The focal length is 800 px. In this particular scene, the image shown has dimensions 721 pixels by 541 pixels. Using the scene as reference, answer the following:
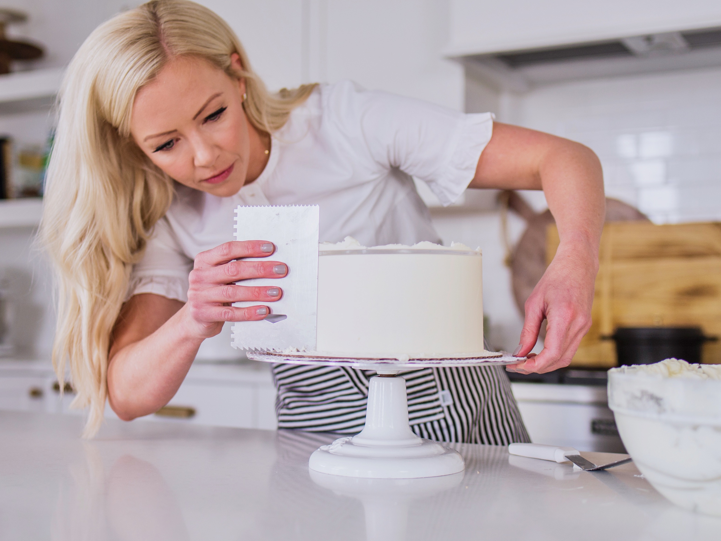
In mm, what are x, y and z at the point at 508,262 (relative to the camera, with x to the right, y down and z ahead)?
(488, -24, 2630)

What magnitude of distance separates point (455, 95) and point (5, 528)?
1943 mm

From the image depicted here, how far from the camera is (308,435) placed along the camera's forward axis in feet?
3.60

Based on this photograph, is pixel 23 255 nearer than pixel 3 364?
No

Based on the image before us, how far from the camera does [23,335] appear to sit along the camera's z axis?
11.3 feet

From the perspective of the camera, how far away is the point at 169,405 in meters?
2.47

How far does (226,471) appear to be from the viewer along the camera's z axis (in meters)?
0.82

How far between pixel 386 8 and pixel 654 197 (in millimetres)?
1008

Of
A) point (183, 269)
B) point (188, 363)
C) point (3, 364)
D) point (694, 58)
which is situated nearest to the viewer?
point (188, 363)

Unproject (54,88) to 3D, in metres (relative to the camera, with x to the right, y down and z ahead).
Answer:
(-1.14, -0.68, 3.01)

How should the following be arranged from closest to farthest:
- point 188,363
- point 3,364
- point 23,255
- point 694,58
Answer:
point 188,363 → point 694,58 → point 3,364 → point 23,255

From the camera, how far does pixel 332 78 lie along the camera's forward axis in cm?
251

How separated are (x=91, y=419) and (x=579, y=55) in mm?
1788

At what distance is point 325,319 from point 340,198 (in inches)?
21.6

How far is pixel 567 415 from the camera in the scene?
202 centimetres

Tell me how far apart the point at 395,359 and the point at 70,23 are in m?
3.18

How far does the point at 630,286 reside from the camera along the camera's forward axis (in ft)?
7.99

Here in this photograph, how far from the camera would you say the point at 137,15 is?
3.71ft

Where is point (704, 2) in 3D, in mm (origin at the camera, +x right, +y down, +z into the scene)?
(844, -658, 1983)

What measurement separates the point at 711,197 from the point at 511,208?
604mm

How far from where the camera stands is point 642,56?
90.3 inches

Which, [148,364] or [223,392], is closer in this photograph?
[148,364]

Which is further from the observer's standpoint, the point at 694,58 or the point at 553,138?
the point at 694,58
